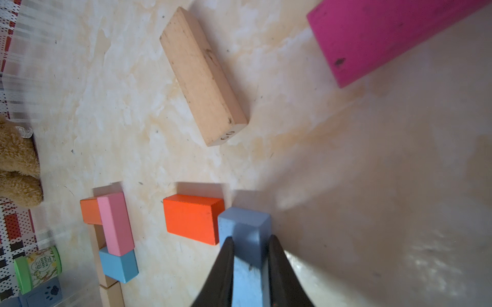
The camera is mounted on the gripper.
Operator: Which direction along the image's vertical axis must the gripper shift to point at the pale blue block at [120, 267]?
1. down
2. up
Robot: 1.
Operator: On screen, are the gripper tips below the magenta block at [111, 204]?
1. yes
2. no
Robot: 1.
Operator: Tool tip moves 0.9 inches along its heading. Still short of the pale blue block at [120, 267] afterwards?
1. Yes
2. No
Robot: 1.
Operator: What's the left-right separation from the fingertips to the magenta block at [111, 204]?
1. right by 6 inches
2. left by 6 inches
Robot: 2.
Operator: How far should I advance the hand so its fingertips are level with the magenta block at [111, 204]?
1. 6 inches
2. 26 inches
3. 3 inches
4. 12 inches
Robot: 3.
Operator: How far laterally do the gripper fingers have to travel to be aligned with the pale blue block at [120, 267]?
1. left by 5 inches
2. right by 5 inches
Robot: 1.
